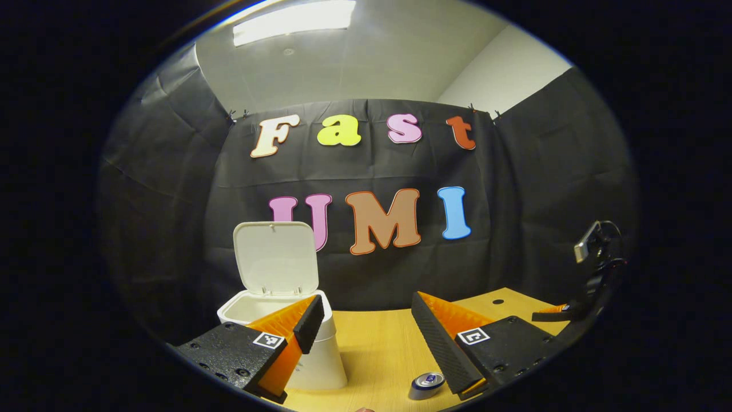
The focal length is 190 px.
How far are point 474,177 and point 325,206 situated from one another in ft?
2.398

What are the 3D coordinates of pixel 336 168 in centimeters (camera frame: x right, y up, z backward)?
(-13.7, 20.5, -81.2)

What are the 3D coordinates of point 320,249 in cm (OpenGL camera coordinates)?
(-20.0, -21.1, -75.5)

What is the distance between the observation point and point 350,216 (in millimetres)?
777

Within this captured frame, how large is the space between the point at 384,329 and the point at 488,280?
576 mm

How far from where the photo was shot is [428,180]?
2.596 ft

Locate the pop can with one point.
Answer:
[425, 384]

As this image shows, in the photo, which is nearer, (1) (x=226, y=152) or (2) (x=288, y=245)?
(2) (x=288, y=245)

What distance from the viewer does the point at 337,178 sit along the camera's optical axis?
801 mm

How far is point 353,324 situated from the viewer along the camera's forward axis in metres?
0.556

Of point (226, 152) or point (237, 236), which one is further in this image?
point (226, 152)

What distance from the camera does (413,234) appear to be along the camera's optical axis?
0.773 metres

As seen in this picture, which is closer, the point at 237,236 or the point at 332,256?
the point at 237,236

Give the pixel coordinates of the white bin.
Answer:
(321, 361)

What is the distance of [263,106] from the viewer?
5.689 feet

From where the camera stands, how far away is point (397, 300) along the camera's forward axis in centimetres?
74.2

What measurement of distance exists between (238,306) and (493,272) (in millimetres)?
1001

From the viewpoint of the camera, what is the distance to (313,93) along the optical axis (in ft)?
5.628

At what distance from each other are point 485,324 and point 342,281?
2.483ft
